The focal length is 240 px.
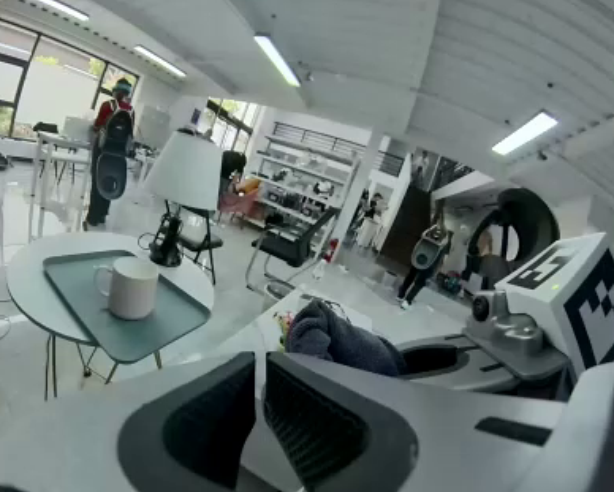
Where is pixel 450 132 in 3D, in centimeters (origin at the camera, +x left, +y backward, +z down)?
(-222.9, -327.1, -167.7)

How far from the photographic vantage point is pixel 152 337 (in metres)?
0.335

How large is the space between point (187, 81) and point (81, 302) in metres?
5.716

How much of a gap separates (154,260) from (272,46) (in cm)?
282.2

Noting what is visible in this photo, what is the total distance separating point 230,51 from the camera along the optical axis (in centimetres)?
282.0

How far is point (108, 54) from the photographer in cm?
267.6

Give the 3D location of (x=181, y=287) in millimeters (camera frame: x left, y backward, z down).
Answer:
(303, -525, 104)

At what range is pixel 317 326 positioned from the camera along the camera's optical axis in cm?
14.7

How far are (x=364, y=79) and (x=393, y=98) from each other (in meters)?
0.485

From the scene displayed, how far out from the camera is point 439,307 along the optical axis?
4.027 meters

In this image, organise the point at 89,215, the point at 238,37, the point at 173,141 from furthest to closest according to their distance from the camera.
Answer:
the point at 238,37, the point at 89,215, the point at 173,141

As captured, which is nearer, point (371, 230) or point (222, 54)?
point (222, 54)

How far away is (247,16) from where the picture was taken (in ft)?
6.381

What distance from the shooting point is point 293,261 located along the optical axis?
1.991m

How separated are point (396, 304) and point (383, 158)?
3.189m

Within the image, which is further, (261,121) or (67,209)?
(261,121)

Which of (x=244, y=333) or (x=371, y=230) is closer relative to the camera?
(x=244, y=333)

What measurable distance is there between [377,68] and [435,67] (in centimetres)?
68.8

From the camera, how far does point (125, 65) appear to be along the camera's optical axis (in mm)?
3095

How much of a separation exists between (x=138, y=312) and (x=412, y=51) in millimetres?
2942

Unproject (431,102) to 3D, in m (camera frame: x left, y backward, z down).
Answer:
(-1.696, -2.768, -1.841)

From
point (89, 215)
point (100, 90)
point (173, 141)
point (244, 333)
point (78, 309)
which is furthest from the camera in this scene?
point (100, 90)

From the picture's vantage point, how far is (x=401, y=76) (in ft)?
8.029
